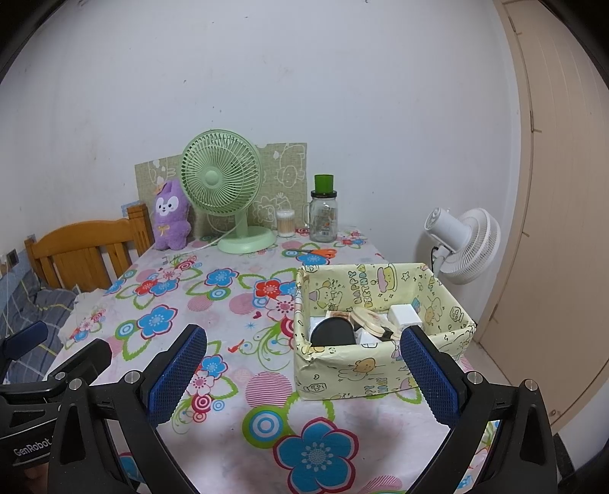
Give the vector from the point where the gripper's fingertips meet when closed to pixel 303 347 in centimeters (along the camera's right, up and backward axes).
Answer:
(0.0, -3.8, -6.3)

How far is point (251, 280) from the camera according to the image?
485mm

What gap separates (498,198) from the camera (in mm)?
784

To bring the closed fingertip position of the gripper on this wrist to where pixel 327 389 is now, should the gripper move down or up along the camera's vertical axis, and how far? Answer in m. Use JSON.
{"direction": "down", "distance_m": 0.098}

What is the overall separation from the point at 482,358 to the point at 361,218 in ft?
3.684

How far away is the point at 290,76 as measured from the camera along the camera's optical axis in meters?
0.555

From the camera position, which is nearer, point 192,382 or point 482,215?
point 192,382

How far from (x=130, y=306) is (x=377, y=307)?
1.574 ft

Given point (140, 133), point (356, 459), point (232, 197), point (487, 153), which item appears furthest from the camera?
point (487, 153)

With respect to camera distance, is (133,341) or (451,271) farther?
(451,271)

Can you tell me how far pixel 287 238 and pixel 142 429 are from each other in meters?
0.666

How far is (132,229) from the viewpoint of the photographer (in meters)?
0.660

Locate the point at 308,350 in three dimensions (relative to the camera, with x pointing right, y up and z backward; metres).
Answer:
(0.005, -0.077, -0.189)

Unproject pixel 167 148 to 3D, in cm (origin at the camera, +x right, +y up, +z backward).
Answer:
(-43.9, 36.6, -60.8)

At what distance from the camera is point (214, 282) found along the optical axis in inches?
18.84

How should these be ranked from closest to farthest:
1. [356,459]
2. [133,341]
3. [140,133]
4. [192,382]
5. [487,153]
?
1. [356,459]
2. [192,382]
3. [133,341]
4. [140,133]
5. [487,153]

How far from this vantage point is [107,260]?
725 millimetres

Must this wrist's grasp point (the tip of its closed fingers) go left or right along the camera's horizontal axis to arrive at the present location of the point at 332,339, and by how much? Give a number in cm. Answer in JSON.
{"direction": "right", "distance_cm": 3.2}

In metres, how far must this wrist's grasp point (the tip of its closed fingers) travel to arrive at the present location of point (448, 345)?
0.170

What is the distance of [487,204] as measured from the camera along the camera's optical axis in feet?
2.615

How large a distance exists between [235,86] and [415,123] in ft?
1.988

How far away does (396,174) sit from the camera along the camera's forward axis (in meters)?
0.726

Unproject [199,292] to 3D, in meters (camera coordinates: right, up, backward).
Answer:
(-0.213, -0.065, -0.447)

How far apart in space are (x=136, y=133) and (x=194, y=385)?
793mm

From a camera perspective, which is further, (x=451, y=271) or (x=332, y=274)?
(x=451, y=271)

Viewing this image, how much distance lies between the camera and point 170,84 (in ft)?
1.660

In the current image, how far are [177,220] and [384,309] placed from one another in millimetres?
611
